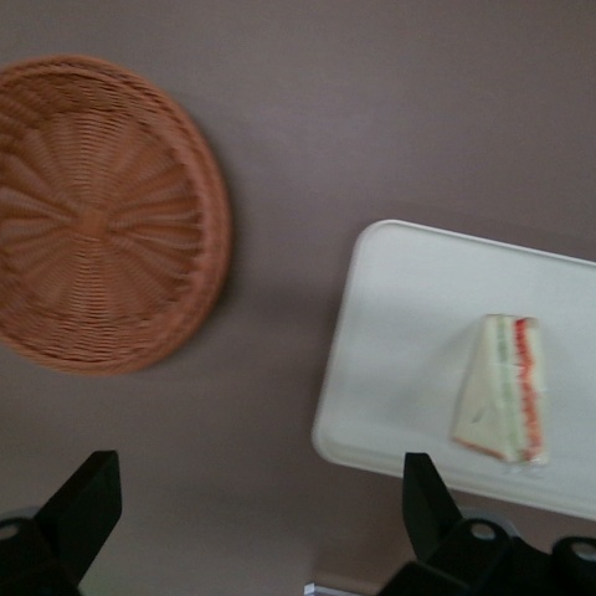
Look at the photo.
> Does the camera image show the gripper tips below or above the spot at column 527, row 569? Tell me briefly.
The gripper tips appear above the spot at column 527, row 569 in the camera image.
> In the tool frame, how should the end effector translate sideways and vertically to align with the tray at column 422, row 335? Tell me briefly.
Move 0.138 metres right and 0.034 metres down.
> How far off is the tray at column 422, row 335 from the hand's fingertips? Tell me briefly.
0.357 metres.
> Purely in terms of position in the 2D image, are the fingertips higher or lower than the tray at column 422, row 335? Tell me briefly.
In the 2D image, the fingertips appear lower than the tray at column 422, row 335.
